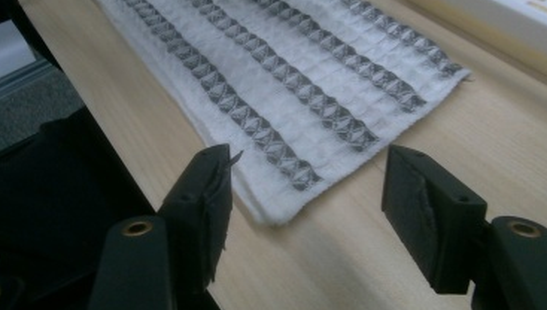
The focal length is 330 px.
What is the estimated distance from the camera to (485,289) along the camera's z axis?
0.218 feet

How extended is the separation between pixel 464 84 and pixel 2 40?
170.8 centimetres

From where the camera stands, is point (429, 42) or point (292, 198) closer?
point (292, 198)

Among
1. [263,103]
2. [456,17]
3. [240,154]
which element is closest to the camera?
[240,154]

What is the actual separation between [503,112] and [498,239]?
135mm

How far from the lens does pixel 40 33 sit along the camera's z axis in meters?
0.225

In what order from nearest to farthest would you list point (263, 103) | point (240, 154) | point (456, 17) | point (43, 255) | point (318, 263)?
point (318, 263), point (240, 154), point (263, 103), point (456, 17), point (43, 255)

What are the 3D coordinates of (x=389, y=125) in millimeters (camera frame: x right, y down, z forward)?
(60, -15, 166)

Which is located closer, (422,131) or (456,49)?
(422,131)

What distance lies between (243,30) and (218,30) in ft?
0.056

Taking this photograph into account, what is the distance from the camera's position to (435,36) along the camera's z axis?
20.1 cm

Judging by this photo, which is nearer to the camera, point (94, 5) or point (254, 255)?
point (254, 255)

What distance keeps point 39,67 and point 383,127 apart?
1.476m

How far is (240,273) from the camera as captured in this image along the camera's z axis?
133mm

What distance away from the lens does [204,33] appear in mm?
215

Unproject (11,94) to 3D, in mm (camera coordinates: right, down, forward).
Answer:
(-964, -222, 1190)

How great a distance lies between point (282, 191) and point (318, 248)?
0.097 feet

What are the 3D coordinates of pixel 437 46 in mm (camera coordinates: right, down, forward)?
(100, -66, 194)

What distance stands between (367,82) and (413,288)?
0.358 feet

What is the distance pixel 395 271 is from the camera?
130mm

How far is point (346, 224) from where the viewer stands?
141mm

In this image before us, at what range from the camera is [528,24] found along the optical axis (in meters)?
0.172

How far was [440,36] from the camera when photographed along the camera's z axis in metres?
0.201
